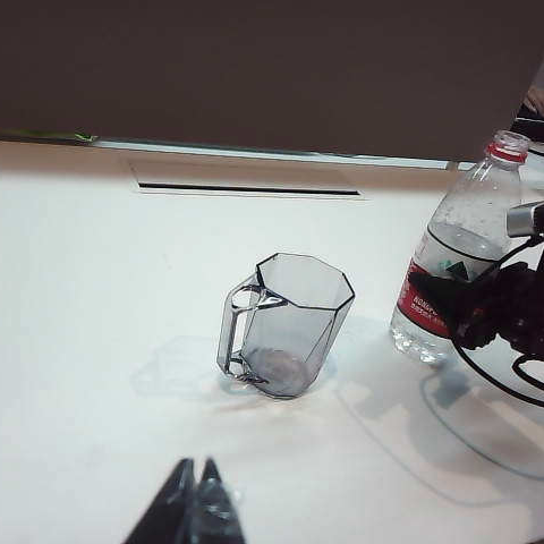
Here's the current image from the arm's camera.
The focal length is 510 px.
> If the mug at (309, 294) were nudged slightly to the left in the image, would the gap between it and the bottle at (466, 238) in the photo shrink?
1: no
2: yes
1
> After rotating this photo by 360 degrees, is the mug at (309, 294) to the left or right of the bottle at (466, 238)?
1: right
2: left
2
